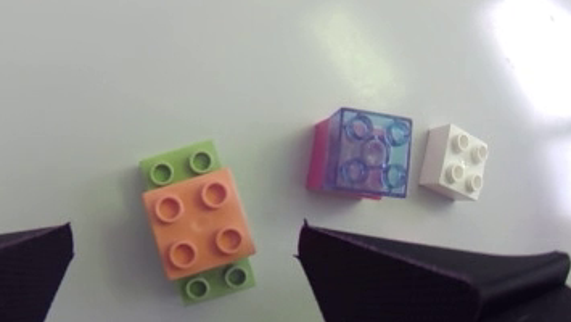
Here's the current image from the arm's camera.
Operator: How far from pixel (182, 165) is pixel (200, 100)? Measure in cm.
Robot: 3.7 cm.
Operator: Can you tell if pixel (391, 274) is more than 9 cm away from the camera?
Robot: No.
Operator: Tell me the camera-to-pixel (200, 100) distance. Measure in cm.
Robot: 16.0 cm.
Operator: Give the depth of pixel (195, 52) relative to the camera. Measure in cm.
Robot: 16.1 cm.
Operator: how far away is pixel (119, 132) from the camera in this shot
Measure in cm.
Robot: 15.0 cm.
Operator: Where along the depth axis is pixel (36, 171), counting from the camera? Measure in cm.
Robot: 13.8 cm.
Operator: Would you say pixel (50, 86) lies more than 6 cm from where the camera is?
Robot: Yes.
